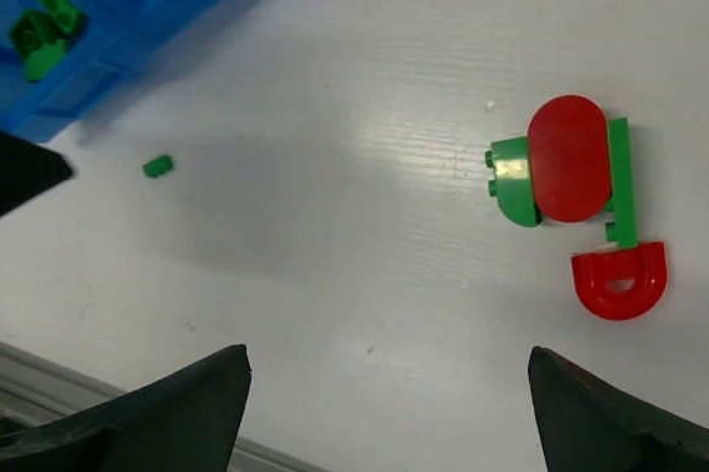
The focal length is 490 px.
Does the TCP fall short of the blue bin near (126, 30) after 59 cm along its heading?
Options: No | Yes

No

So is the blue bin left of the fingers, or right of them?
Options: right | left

left

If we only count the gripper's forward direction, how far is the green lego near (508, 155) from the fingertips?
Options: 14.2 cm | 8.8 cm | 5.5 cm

14.2 cm

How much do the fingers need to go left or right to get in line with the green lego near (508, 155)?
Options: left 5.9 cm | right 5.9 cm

right 5.9 cm

